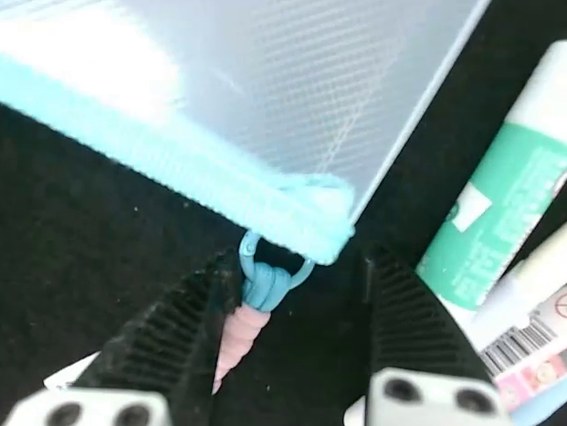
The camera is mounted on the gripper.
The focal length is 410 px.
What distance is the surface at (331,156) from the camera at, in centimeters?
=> The camera is 12.0 centimeters from the surface at (331,156).
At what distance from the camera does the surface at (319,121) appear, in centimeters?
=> 11.7 centimeters, roughly.
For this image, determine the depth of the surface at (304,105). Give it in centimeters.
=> Estimated at 11.6 centimeters.
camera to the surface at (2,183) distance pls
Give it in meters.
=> Around 0.116 meters.
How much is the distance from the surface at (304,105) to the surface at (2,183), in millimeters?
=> Somewhere around 88 millimeters.
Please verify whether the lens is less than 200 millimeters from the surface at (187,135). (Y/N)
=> Y
